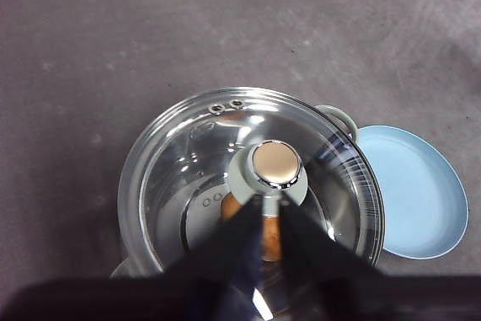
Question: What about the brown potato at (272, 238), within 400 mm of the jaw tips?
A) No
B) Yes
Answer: B) Yes

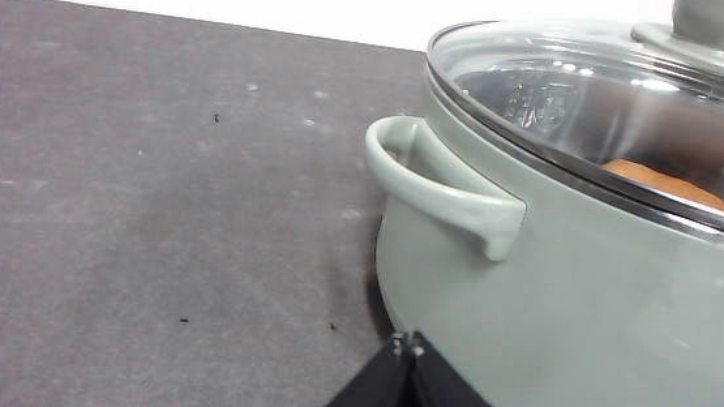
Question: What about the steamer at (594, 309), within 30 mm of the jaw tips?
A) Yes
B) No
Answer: B) No

